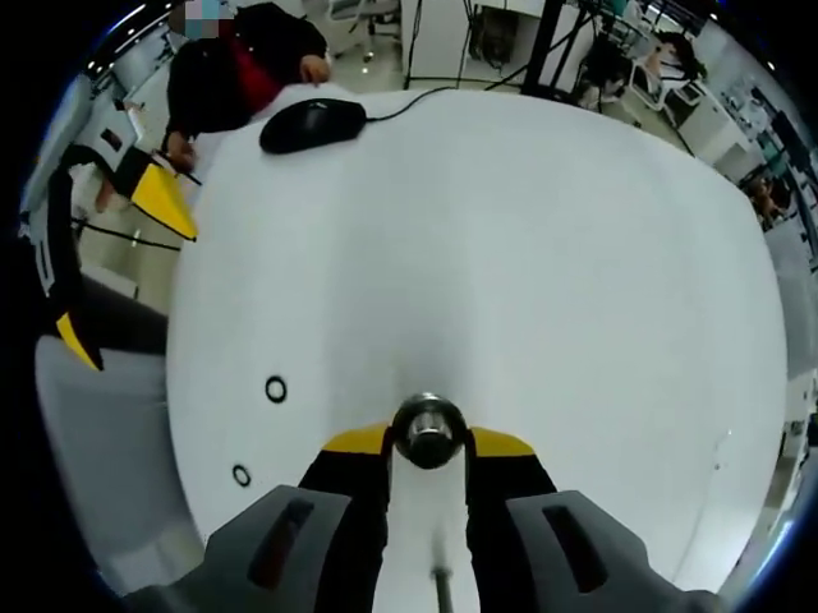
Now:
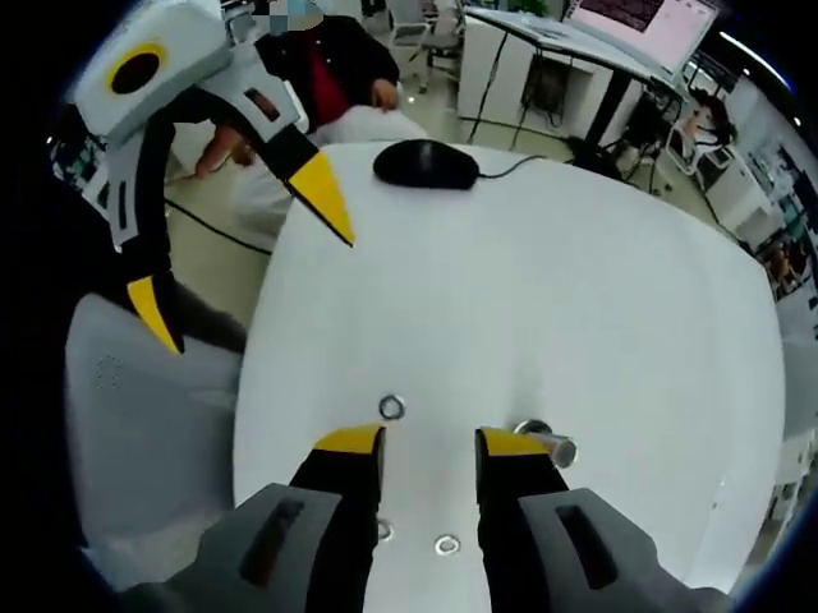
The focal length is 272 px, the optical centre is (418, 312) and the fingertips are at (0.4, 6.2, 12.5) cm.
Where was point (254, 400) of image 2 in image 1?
[189, 400]
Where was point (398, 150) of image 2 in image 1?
[282, 117]
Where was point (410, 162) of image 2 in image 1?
[296, 126]
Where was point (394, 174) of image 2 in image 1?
[278, 143]
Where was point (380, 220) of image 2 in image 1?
[269, 195]
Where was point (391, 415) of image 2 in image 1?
[279, 397]
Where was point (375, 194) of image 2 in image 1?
[262, 169]
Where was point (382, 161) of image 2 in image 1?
[266, 132]
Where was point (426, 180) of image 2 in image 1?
[311, 140]
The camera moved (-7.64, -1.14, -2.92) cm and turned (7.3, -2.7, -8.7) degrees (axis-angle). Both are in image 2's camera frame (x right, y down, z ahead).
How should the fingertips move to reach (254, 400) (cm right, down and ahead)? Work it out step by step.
Match in image 1: (189, 400)
Lens distortion: too large to triangulate
Depth ~ 18.9 cm
Right of the camera ~ -13.7 cm
Down from the camera ~ 7.3 cm
Offset = (right, down, depth) - fingertips = (-13.7, 7.3, 18.9) - (0.4, 6.2, 12.5) = (-14.1, 1.1, 6.4) cm
Is that point where the fingertips would close? no
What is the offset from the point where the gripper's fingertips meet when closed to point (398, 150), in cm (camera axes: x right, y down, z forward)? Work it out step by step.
Match in image 1: (282, 117)
Lens distortion: too large to triangulate
Depth ~ 24.4 cm
Right of the camera ~ -2.1 cm
Down from the camera ~ -16.9 cm
Offset = (right, down, depth) - fingertips = (-2.1, -16.9, 24.4) - (0.4, 6.2, 12.5) = (-2.5, -23.1, 11.9) cm
Is that point where the fingertips would close? no
